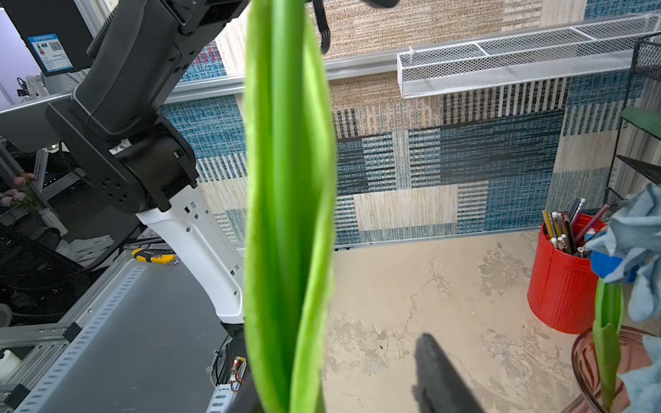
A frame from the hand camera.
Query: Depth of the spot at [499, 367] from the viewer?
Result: ~46 cm
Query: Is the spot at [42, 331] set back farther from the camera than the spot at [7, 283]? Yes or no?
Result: no
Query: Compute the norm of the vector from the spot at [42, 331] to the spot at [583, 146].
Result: ~125 cm
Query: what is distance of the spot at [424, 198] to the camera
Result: ~72 cm
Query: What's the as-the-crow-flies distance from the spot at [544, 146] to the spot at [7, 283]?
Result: ~196 cm
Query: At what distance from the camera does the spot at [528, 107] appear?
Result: ~57 cm
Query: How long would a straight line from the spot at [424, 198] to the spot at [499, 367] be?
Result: ~36 cm
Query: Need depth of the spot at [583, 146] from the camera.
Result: ~60 cm
